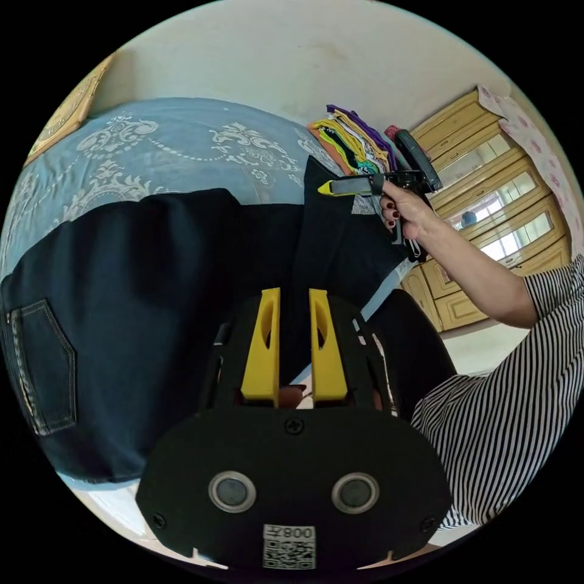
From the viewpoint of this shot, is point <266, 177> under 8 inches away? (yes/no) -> No.
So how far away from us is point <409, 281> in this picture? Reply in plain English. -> Looking through the camera, point <409, 281> is about 68.4 inches away.
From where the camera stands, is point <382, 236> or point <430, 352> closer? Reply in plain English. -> Point <382, 236> and point <430, 352> differ in depth, and the closer of them is point <430, 352>.
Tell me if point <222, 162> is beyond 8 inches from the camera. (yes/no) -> Yes.
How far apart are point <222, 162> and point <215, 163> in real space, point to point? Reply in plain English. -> Taking depth into account, point <222, 162> and point <215, 163> are 0.9 inches apart.
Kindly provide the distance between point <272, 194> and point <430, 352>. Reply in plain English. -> Point <272, 194> and point <430, 352> sit about 26.6 inches from each other.
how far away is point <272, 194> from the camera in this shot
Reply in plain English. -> Point <272, 194> is at a depth of 15.2 inches.
